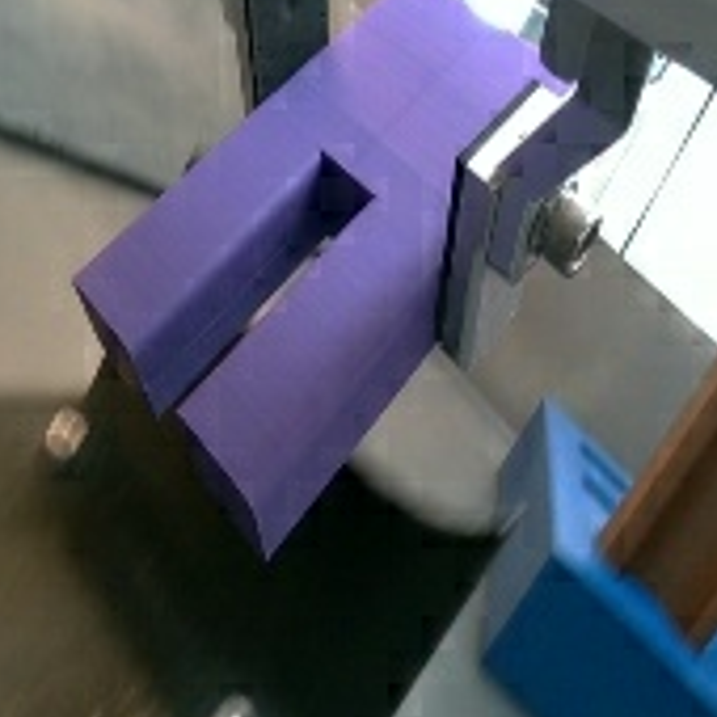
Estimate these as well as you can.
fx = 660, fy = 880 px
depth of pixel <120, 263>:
4.7 in
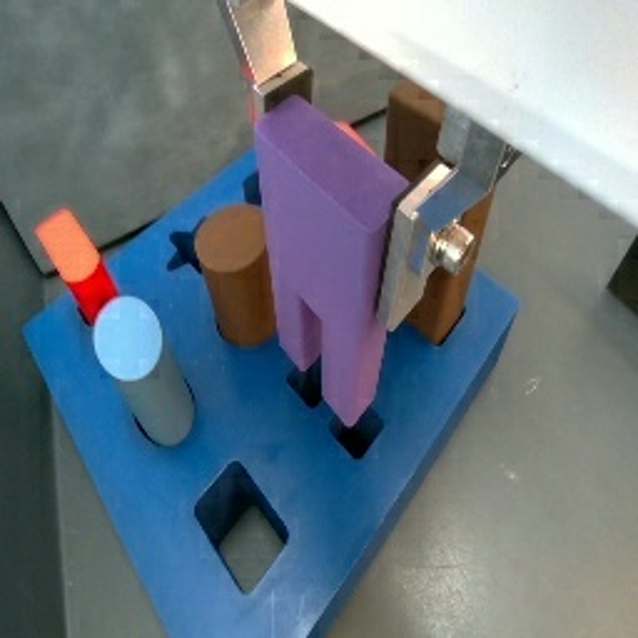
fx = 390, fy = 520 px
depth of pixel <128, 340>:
7.1 in
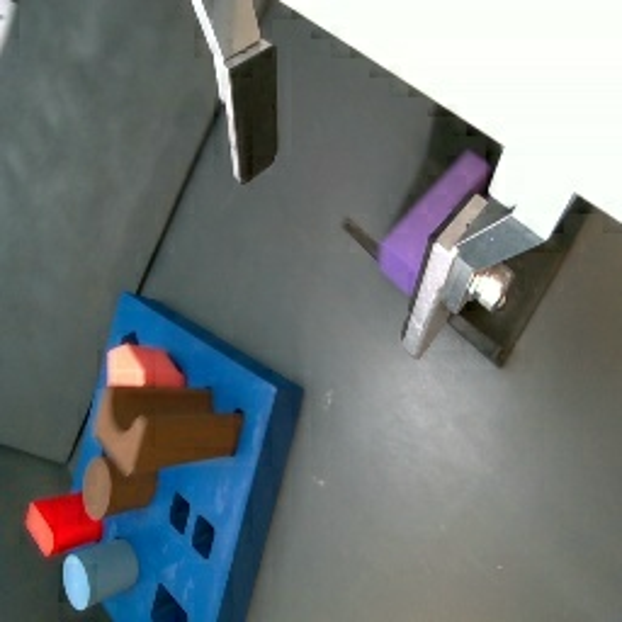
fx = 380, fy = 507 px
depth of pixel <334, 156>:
14.6 in
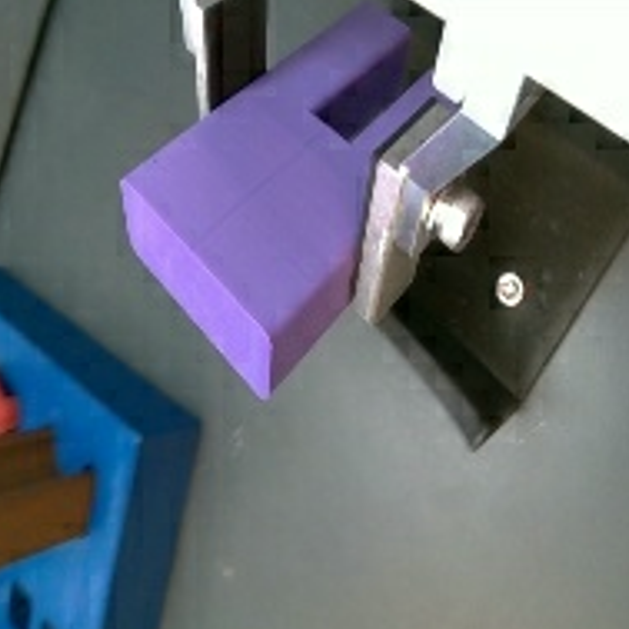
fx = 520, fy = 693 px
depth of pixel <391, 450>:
9.6 in
